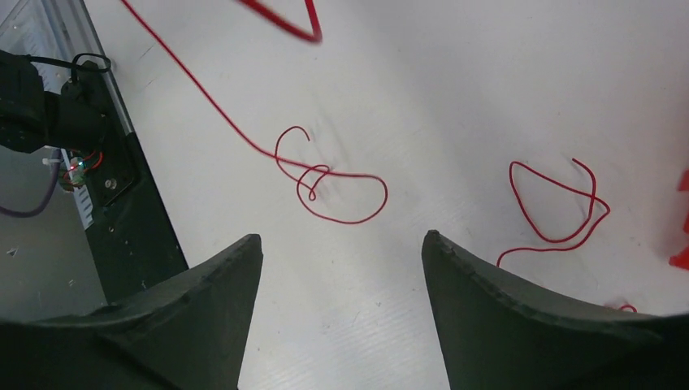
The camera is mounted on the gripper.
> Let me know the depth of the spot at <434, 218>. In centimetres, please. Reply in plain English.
Depth: 29.2 centimeters.
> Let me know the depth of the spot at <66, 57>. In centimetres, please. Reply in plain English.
Depth: 49.8 centimeters.
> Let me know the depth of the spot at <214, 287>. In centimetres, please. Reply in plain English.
Depth: 9.6 centimeters.
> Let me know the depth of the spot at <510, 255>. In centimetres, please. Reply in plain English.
Depth: 26.9 centimeters.
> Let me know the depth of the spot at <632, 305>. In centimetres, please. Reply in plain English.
Depth: 23.9 centimeters.
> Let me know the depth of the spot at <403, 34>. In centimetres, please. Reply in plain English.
Depth: 31.5 centimeters.
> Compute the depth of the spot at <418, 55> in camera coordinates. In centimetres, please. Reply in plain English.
It's 30.8 centimeters away.
